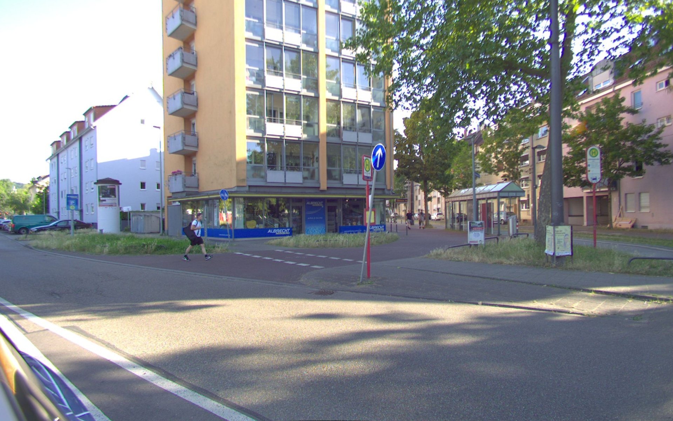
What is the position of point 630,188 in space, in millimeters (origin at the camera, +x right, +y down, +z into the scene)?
(25176, -1715, 29471)

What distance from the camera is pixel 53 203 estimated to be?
64299 mm

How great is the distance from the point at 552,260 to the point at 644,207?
1003 inches

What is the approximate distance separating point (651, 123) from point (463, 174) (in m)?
24.2

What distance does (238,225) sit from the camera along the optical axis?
21.1 m

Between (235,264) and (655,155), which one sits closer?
(235,264)

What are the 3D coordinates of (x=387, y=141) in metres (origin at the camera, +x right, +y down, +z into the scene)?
(3.92, -4.54, 24.18)

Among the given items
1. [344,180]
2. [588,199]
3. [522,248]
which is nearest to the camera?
[522,248]

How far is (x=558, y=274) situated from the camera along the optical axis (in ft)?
29.2

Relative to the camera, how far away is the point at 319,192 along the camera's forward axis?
22171 millimetres

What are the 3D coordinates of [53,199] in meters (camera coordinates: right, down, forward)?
(-51.29, -1.76, 64.45)

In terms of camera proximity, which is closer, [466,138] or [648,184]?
[466,138]

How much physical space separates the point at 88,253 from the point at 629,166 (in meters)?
39.0

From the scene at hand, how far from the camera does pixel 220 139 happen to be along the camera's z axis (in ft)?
72.1

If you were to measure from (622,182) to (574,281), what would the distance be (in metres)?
29.9

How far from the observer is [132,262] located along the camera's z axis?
1270cm

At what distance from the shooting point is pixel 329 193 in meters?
22.4

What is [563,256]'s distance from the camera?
404 inches

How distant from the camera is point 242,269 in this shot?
10.8 metres

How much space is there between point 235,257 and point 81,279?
5324mm

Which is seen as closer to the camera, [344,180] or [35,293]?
[35,293]

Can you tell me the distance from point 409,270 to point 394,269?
0.51 m

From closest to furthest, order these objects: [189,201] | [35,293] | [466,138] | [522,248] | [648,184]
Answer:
[35,293], [522,248], [466,138], [189,201], [648,184]
